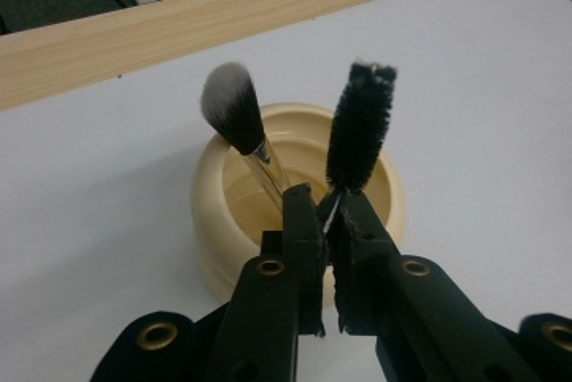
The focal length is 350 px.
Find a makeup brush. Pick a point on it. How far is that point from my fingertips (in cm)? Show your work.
Where the fingertips would meet: at (320, 214), depth ≈ 11.4 cm
Makeup brush: at (359, 128), depth ≈ 8.6 cm
Forward = object depth - fingertip depth = 8.6 - 11.4 = -2.8 cm
Right of the fingertips ≈ 0.8 cm
Down from the fingertips ≈ -2.3 cm
Total distance = sqrt(forward^2 + right^2 + down^2) = sqrt((-2.8)^2 + 0.8^2 + (-2.3)^2) = 3.7 cm
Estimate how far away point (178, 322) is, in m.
0.06
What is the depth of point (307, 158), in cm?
20.3
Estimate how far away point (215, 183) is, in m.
0.15
